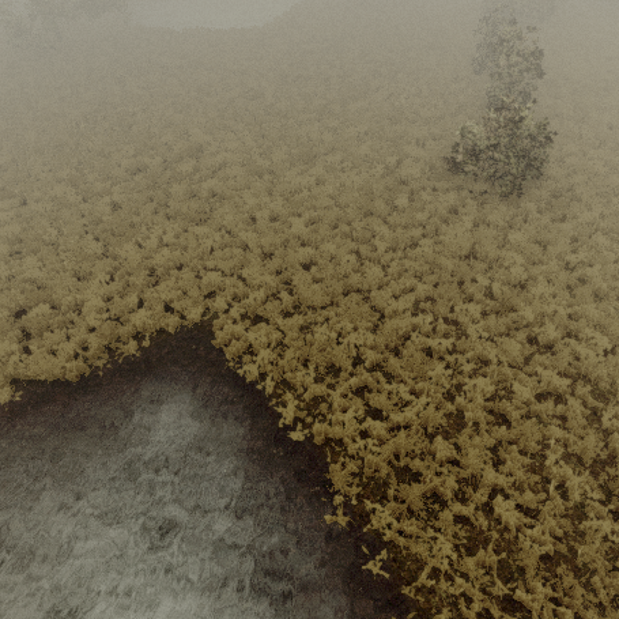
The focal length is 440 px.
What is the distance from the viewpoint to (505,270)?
12.2 meters

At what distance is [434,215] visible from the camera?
13.9 m

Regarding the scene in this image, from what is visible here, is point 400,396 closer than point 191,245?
Yes

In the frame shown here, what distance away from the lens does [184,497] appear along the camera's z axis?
8649 mm

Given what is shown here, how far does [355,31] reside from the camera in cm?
3097

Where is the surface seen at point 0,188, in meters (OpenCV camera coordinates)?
(-12.63, -5.02, 17.50)

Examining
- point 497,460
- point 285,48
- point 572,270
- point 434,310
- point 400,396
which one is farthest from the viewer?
point 285,48

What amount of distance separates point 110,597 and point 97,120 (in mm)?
20352

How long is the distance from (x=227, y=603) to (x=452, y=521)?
3.81 meters

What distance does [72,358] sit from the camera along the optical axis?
1089cm

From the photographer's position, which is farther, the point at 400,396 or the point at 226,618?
the point at 400,396

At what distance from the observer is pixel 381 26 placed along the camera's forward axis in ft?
110

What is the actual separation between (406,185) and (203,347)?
953cm

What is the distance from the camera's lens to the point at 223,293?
39.0 feet

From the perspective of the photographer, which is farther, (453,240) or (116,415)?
(453,240)

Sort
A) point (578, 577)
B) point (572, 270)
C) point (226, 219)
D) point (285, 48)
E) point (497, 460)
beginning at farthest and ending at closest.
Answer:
point (285, 48)
point (226, 219)
point (572, 270)
point (497, 460)
point (578, 577)

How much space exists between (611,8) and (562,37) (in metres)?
9.41

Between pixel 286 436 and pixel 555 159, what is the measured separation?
14751 mm

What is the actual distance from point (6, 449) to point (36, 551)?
95.4 inches

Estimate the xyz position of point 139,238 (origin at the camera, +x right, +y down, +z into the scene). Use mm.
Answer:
(-5413, -2312, 13756)

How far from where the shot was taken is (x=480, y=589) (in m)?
7.20
